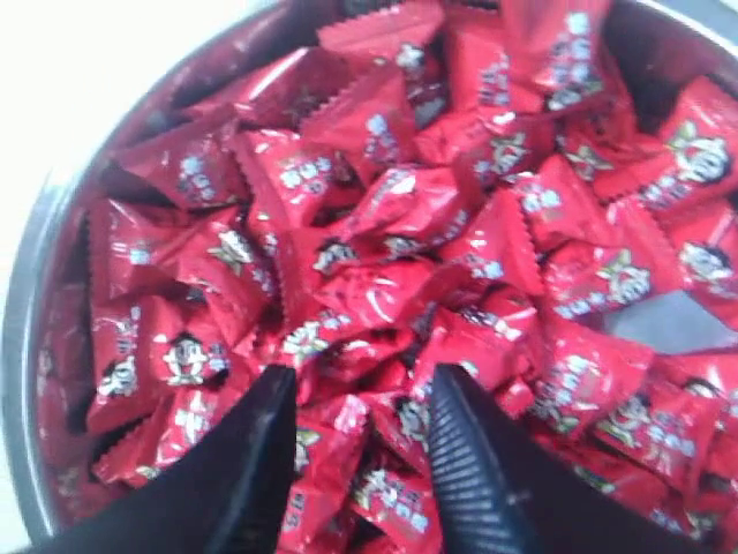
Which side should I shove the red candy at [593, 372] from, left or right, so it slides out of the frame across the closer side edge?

Left.

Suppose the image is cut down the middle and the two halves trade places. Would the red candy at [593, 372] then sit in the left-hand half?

Yes.

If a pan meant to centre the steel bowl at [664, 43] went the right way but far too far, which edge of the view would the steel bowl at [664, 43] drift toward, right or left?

Left.

